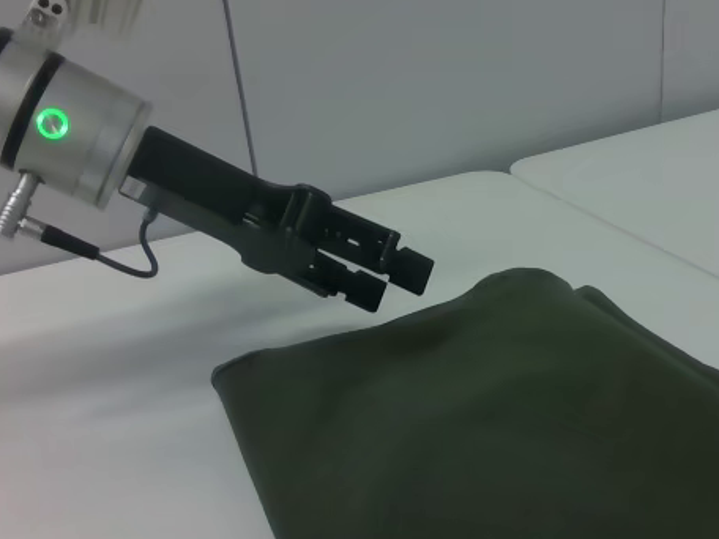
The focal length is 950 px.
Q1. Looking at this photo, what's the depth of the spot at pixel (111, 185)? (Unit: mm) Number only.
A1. 446

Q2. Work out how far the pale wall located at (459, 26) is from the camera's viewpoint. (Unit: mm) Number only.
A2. 770

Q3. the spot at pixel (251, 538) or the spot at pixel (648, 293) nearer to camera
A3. spot at pixel (251, 538)

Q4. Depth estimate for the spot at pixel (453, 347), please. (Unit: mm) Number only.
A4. 518

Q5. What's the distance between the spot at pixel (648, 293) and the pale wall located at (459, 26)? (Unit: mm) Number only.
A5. 312

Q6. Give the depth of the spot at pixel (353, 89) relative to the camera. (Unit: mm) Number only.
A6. 755

